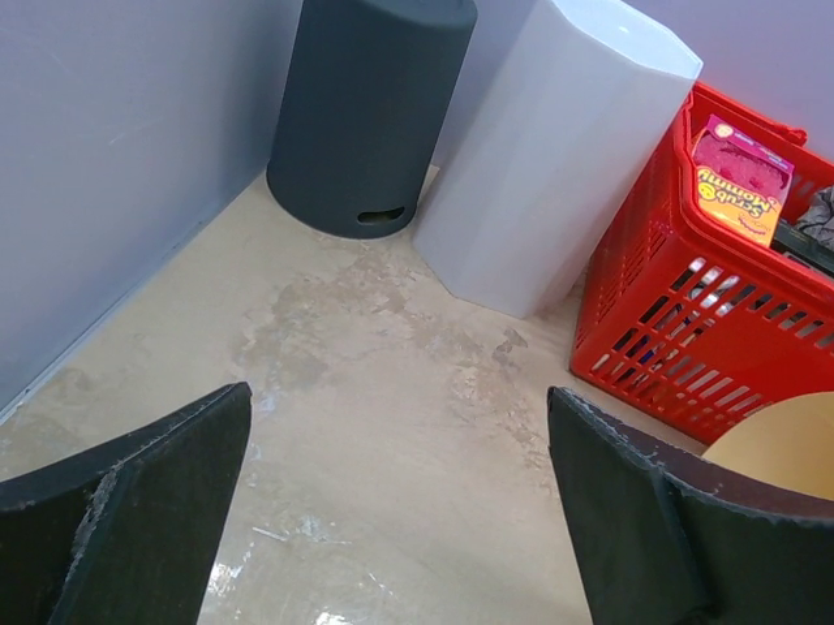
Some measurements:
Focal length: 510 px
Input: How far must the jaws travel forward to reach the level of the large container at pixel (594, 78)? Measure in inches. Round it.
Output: That'd be 13 inches.
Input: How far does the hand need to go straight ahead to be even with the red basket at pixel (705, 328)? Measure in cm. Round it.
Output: About 21 centimeters.
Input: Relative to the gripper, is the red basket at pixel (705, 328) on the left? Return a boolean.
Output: false
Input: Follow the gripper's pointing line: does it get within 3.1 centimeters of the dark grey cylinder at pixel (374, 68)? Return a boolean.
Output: false
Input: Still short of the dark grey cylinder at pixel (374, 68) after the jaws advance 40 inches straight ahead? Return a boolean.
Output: false
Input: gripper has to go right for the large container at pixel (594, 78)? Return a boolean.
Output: true
